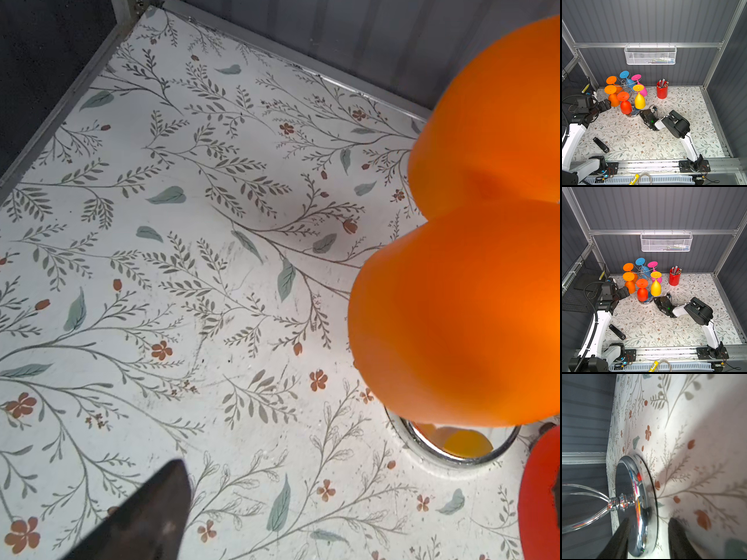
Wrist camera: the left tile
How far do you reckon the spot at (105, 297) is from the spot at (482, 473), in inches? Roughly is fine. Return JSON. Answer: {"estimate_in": 14}
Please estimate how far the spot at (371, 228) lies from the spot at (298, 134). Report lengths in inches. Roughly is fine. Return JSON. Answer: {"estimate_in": 5}
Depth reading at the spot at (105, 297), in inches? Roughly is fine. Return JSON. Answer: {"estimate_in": 14}
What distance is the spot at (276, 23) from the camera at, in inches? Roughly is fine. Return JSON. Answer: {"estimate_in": 19}
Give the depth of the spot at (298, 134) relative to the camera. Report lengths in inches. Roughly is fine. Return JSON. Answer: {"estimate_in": 17}
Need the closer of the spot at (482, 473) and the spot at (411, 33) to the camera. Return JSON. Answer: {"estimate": "spot at (482, 473)"}
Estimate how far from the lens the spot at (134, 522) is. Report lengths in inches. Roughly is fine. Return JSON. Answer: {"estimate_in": 3}
